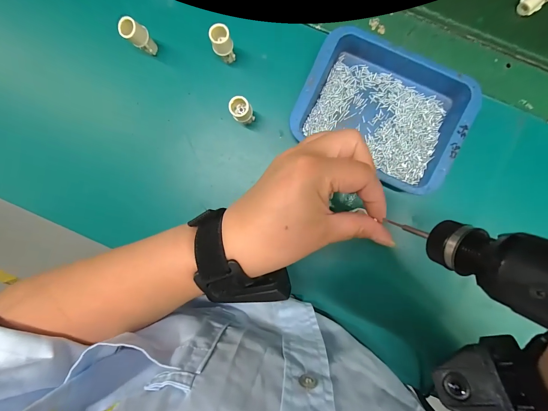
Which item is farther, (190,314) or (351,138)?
(190,314)

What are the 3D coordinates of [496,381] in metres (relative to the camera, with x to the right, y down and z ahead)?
(0.101, 0.079, 0.120)

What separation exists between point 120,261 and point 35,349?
0.07 m

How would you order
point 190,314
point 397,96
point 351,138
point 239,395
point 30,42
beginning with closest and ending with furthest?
point 239,395, point 351,138, point 190,314, point 397,96, point 30,42

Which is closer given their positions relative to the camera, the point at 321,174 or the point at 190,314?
the point at 321,174

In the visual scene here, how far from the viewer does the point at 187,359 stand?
0.17 m

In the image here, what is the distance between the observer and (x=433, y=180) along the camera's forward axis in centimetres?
25.5

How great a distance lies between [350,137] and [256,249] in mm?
100

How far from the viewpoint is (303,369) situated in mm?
184

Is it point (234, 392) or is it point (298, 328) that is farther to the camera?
point (298, 328)

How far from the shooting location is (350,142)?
0.18 meters

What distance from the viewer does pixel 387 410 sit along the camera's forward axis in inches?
7.16

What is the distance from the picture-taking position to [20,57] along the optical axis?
30.52 inches

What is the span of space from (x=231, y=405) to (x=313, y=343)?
0.09 metres

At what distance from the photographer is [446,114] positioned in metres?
0.27

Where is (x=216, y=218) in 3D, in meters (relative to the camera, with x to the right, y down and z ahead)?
(-0.042, 0.009, 0.194)

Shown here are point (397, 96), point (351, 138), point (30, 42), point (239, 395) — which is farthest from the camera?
point (30, 42)

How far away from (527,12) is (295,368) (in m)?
0.40

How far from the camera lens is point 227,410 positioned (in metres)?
0.14

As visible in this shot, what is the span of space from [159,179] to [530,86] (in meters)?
1.15

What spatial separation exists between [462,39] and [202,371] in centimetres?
37.7

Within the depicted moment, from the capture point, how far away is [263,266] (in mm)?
180

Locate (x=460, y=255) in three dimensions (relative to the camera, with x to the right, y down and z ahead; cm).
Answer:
(9.0, 2.4, 12.7)
